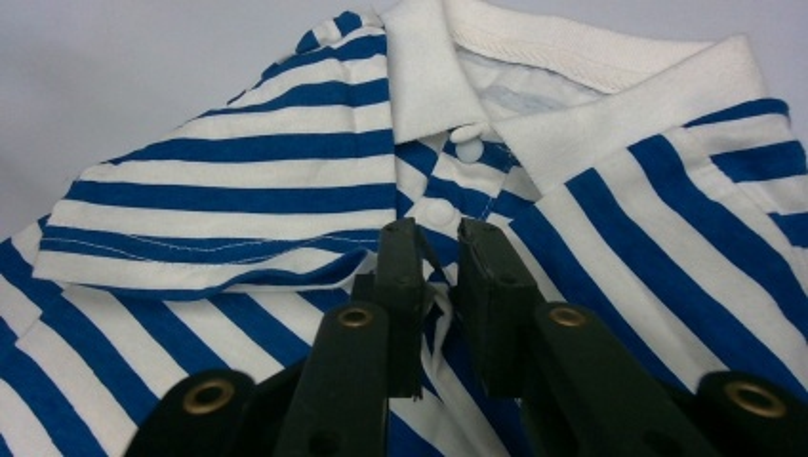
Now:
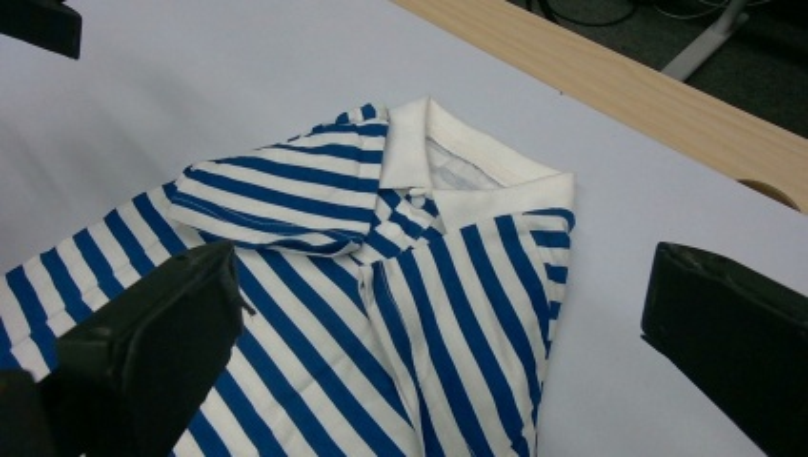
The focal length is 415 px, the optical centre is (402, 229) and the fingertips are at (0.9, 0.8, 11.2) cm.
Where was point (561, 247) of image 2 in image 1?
[798, 174]
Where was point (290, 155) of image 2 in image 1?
[232, 123]
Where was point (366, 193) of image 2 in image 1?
[375, 157]
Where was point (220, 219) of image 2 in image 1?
[131, 260]
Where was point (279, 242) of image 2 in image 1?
[241, 279]
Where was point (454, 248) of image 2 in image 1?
[564, 222]
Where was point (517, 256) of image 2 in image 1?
[699, 211]
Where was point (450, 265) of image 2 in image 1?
[567, 257]
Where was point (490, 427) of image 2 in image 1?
out of view
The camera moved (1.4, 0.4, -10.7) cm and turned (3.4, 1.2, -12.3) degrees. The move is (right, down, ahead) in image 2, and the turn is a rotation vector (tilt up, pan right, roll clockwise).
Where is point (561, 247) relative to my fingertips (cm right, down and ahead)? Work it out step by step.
Same point in image 1: (798, 174)
Lens distortion: small
Without the rotation = (798, 174) rotated by (-3.4, -1.2, 12.3) degrees = (782, 282)
Parallax in x = 782 - 561 = 221 px
Pixels from centre = 782 - 402 = 380 px
Depth = (focal length · move right - pixels from centre · move ahead) / parallax = (415 · 1.4 - 380 · (-10.7)) / 221 = (581 - (-4066)) / 221 = 4647 / 221 = 21.0 cm
Right of the camera = (x - centre x) · depth / focal length = (561 - 402) · 21.0 / 415 = 8.0 cm
Down from the camera = (y - centre y) · depth / focal length = (247 - 229) · 21.0 / 415 = 0.9 cm
From the fingertips = (right, down, depth) - fingertips = (8.0, 0.9, 21.0) - (0.9, 0.8, 11.2) = (7.1, 0.1, 9.8) cm
Between the fingers? no
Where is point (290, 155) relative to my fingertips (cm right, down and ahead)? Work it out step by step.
Same point in image 1: (232, 123)
Lens distortion: small
Without the rotation = (232, 123) rotated by (-3.4, -1.2, 12.3) degrees = (248, 114)
Parallax in x = 248 - 290 = -42 px
Pixels from centre = 248 - 402 = -154 px
Depth = (focal length · move right - pixels from centre · move ahead) / parallax = (415 · 1.4 - (-154) · (-10.7)) / (-42) = (581 - 1647.8) / (-42) = -1066.8 / (-42) = 25.4 cm
Right of the camera = (x - centre x) · depth / focal length = (290 - 402) · 25.4 / 415 = -6.9 cm
Down from the camera = (y - centre y) · depth / focal length = (155 - 229) · 25.4 / 415 = -4.5 cm
From the fingertips = (right, down, depth) - fingertips = (-6.9, -4.5, 25.4) - (0.9, 0.8, 11.2) = (-7.8, -5.3, 14.2) cm
Between the fingers? no
